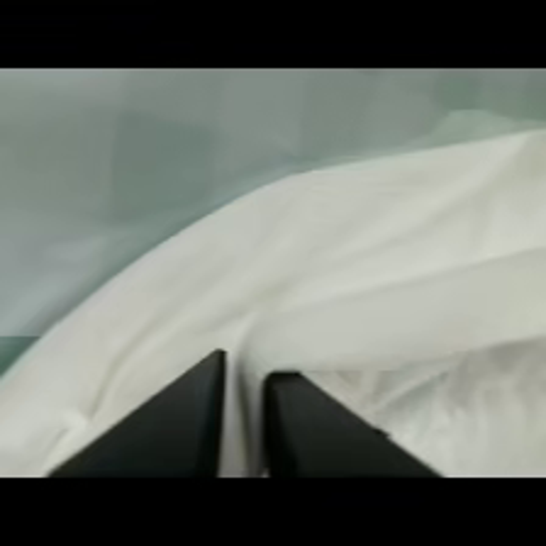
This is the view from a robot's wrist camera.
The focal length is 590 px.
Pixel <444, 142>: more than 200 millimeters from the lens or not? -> Yes
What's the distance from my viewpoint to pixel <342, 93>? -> I'd say 250 millimeters.
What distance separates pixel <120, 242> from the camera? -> That's 202 millimeters.
